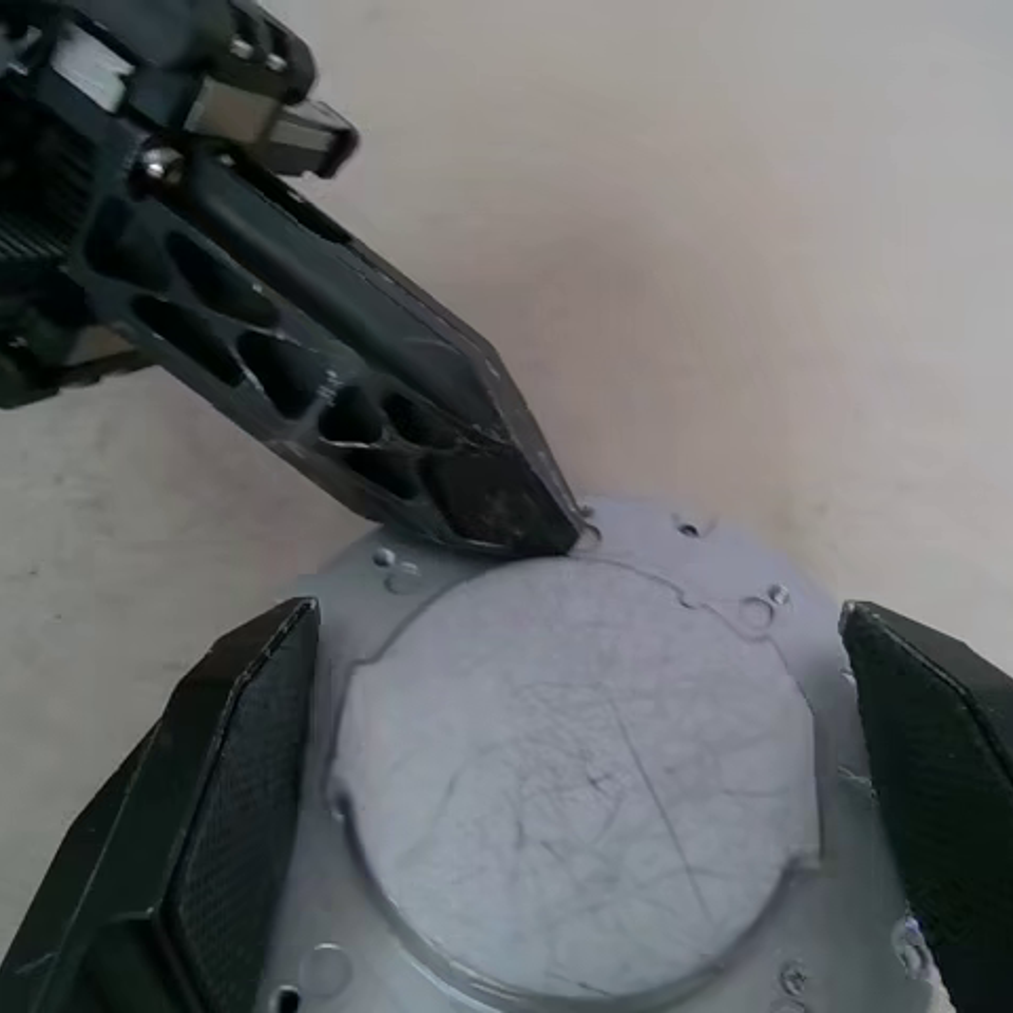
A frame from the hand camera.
depth from camera for the lid
a: 88 millimetres
b: 168 millimetres
=> a
I'm about to grab the lid. How wide is it?
a: 49 millimetres
b: 204 millimetres
c: 416 millimetres
d: 100 millimetres
=> a
